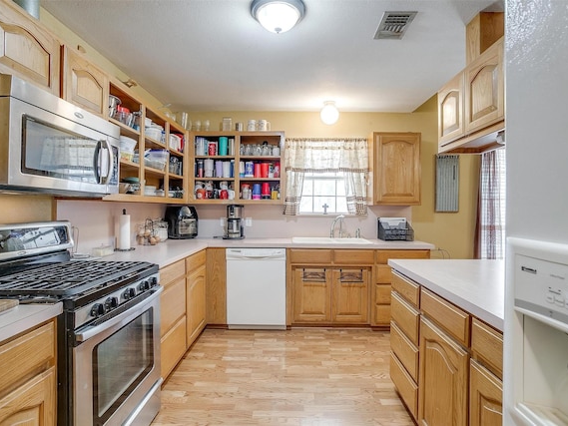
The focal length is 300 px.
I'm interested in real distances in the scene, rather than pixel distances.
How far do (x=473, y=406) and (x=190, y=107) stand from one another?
3.63 meters

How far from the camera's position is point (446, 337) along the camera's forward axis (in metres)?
1.26

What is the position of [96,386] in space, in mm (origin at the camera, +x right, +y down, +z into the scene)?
(-758, 703, 1245)

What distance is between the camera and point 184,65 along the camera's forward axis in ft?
8.32

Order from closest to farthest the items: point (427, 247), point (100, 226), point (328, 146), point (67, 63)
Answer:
point (67, 63) → point (100, 226) → point (427, 247) → point (328, 146)

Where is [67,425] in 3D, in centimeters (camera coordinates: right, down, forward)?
(-77, 76, 111)

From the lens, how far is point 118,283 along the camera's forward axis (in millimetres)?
1399

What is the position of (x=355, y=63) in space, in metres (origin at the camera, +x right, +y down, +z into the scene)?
(0.59, -1.22, 2.43)

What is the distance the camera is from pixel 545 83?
1.72 ft

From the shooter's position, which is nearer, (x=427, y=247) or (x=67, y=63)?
(x=67, y=63)

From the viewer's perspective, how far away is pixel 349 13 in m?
1.81

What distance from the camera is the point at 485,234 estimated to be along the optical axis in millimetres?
3524

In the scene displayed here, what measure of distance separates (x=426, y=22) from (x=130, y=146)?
214cm

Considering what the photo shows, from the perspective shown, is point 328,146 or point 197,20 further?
point 328,146

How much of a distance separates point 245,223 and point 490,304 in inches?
114

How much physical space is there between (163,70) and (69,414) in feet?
8.18

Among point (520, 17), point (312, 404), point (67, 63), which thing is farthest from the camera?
point (312, 404)

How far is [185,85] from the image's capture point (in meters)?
2.94

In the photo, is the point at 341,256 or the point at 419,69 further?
the point at 341,256

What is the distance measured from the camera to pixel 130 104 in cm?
232

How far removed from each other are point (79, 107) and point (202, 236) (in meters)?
2.21

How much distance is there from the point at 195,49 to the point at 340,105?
1724mm

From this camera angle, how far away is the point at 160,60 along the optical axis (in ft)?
8.07
